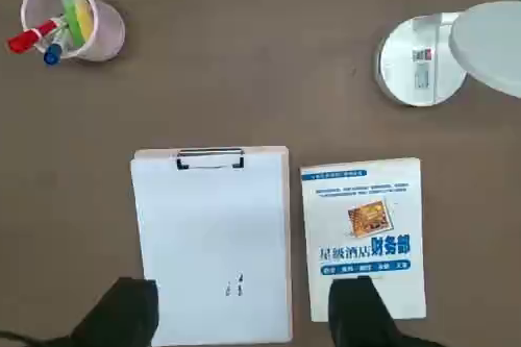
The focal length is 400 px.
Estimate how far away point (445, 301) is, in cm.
62.0
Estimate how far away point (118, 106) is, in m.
0.57
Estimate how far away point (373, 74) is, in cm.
56.6
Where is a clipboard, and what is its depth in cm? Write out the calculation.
Pixel: (212, 205)
Endpoints: (141, 248), (289, 244)
Span in the image = √((289 − 141)² + (248 − 244)²) = 148 px
Real span ≈ 22.1 cm
Distance = focal length × real span ÷ span in the image = 400 × 22.1 ÷ 148 = 59.7 cm
